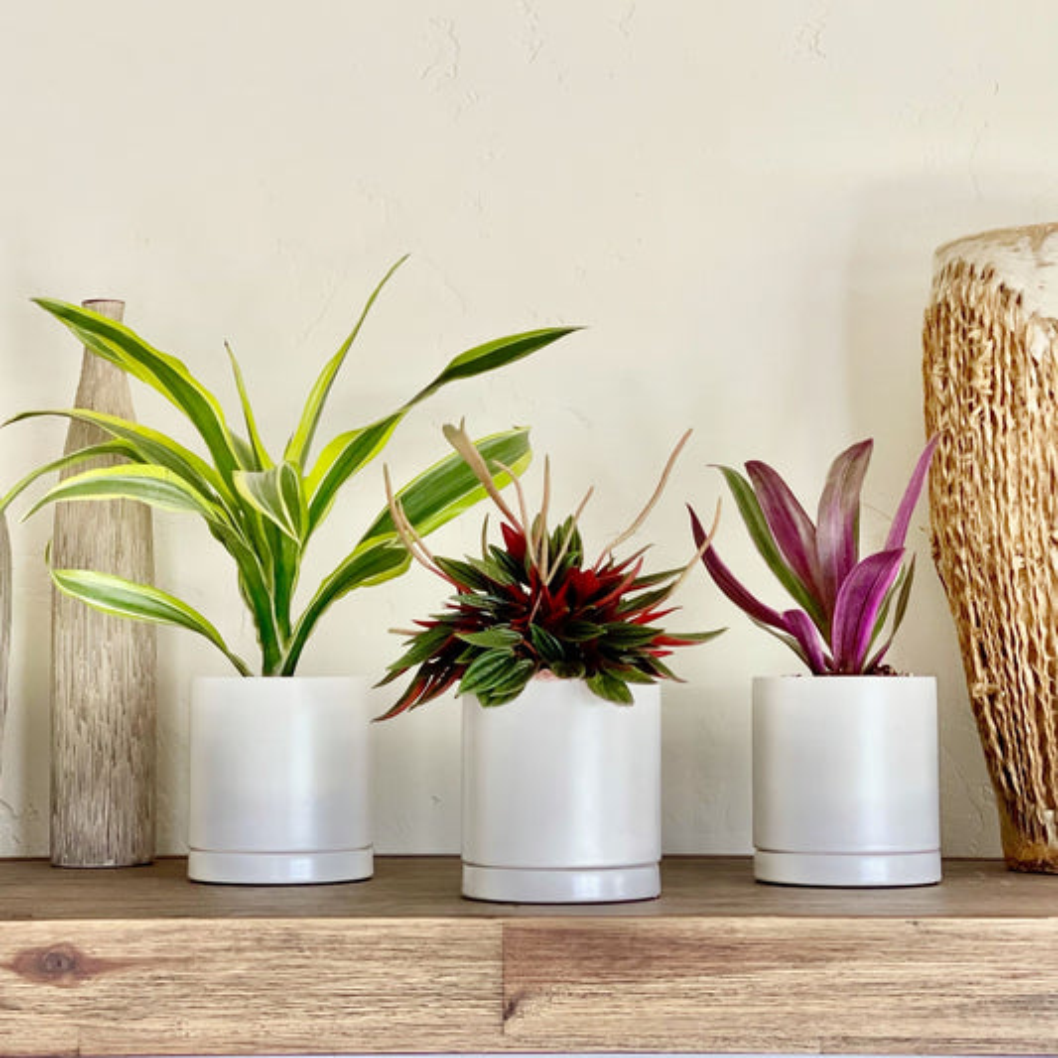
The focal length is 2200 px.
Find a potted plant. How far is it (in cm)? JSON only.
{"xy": [548, 701], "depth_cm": 131.4}
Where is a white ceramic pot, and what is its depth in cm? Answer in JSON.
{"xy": [562, 796], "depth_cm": 130.9}
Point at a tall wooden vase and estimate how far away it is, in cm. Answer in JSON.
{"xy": [100, 663], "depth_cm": 149.8}
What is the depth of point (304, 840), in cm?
139.3
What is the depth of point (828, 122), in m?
1.628
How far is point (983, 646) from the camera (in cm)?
145.5
